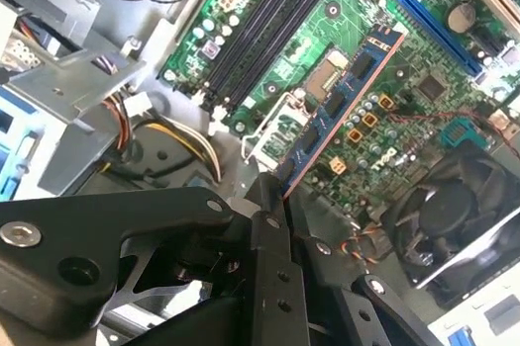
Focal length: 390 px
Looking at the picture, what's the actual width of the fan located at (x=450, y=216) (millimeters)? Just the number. 89
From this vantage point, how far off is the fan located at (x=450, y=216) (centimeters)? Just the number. 26.5
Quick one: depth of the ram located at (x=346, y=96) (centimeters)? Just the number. 14.1
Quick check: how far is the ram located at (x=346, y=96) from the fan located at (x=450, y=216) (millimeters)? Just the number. 164
